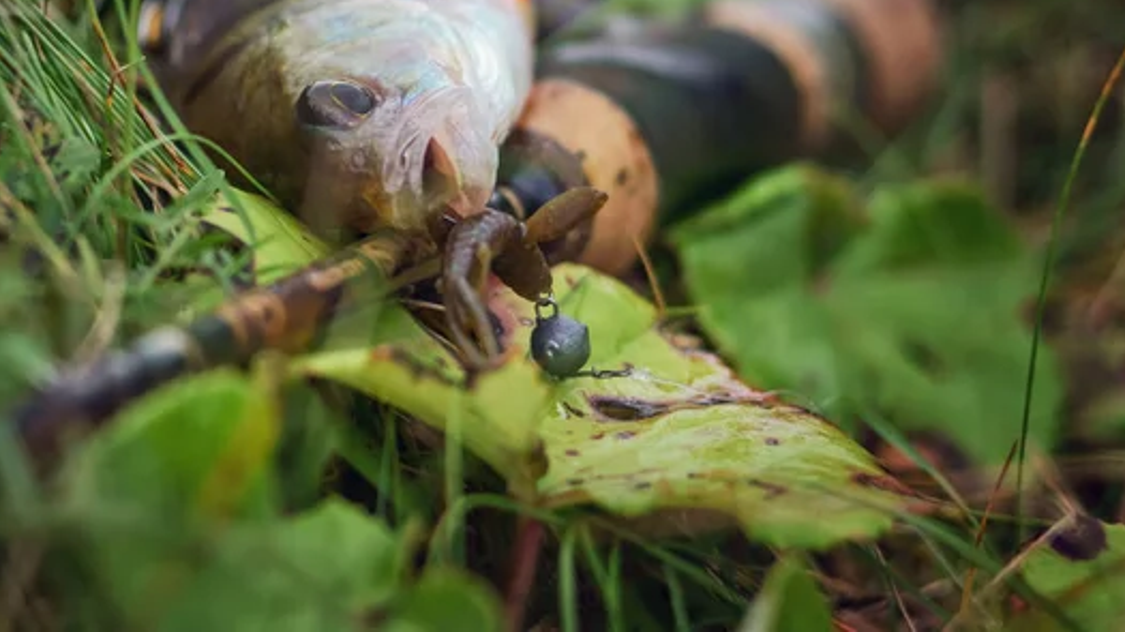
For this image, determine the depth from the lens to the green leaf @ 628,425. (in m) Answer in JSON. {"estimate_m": 0.297}
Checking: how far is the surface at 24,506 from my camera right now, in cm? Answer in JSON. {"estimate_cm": 23.3}
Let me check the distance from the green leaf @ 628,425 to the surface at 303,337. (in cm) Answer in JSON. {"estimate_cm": 5.3}
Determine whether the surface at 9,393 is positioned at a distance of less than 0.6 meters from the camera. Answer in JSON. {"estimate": true}
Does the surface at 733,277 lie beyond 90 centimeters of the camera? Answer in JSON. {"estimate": false}
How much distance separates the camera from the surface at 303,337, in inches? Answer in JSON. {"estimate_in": 10.8}
